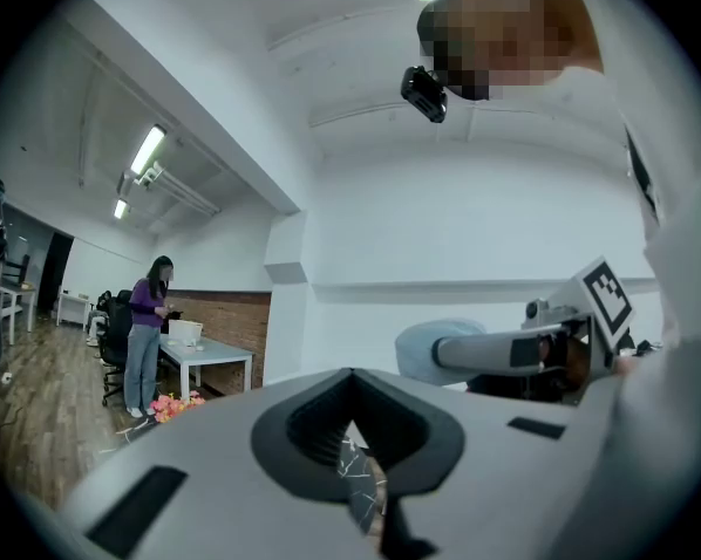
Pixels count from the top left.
Seen from the camera, the soap @ column 424, row 349 lies at a depth of 0.13 m.
Seen from the camera, the point at column 237, row 205 lies at a depth of 2.35 m.
Seen from the camera, the point at column 194, row 257 lies at a depth of 2.46 m.
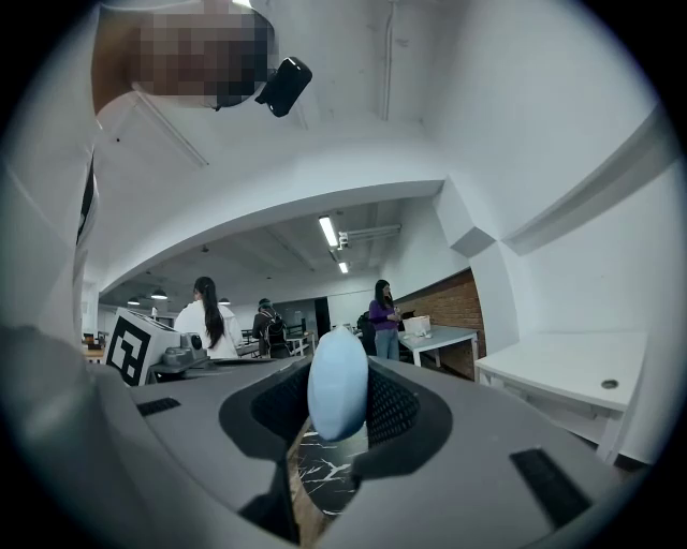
Seen from the camera, the point at column 449, row 367 lies at a depth of 2.08 m.
Seen from the camera, the point at column 278, row 206 lies at a depth of 1.28 m.
Seen from the camera, the point at column 319, row 189 lies at a depth of 1.25 m.
